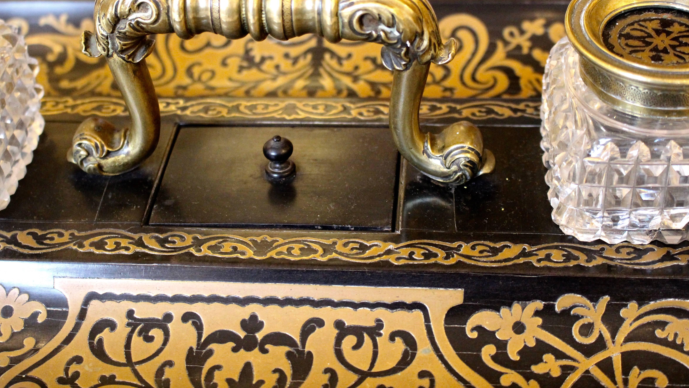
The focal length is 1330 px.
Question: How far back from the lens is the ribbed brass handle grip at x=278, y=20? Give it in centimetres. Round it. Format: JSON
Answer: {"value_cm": 36}

